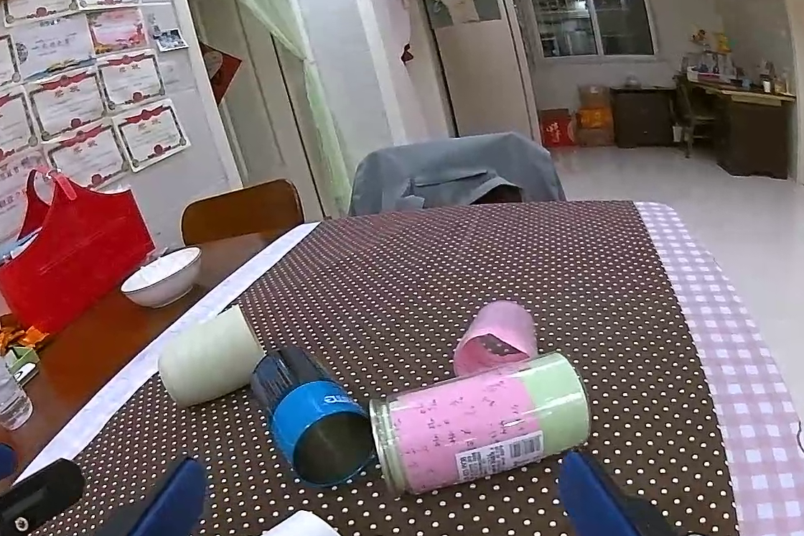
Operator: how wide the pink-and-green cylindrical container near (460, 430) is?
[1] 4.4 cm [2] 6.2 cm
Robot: [2] 6.2 cm
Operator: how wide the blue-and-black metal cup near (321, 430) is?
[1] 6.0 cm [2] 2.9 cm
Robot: [1] 6.0 cm
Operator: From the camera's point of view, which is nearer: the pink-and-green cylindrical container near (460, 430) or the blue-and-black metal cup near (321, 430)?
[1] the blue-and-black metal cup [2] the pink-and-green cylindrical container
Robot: [2] the pink-and-green cylindrical container
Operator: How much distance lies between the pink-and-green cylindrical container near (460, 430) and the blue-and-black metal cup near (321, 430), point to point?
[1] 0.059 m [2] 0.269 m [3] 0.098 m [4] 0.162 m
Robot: [3] 0.098 m
